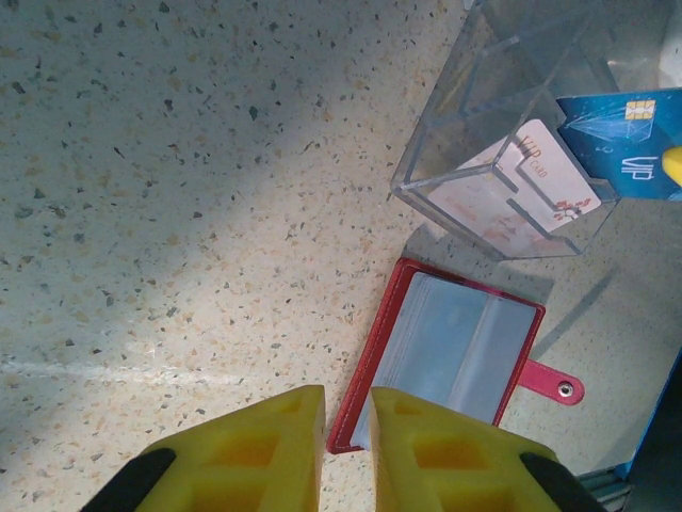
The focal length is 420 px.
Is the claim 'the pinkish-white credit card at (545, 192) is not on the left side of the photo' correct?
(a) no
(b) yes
b
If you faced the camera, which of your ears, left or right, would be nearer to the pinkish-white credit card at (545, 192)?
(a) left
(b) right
a
